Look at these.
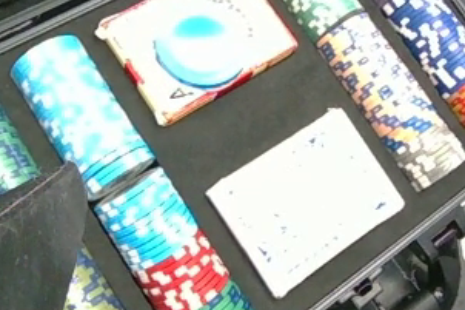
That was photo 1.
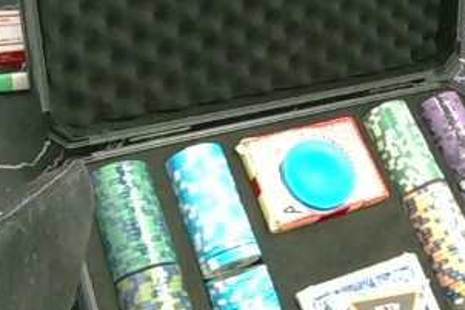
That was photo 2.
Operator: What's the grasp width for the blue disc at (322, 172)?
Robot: 2.0in wide.
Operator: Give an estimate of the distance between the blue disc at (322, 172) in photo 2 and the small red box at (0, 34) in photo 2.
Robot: They're about 9.9in apart.
